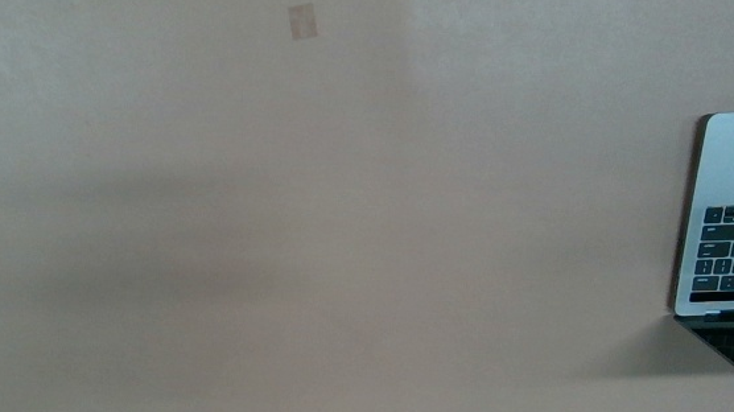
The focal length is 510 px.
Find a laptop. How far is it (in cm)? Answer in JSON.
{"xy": [702, 289], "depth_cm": 53.0}
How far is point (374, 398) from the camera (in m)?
0.585
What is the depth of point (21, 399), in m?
0.600
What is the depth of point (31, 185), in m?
0.523
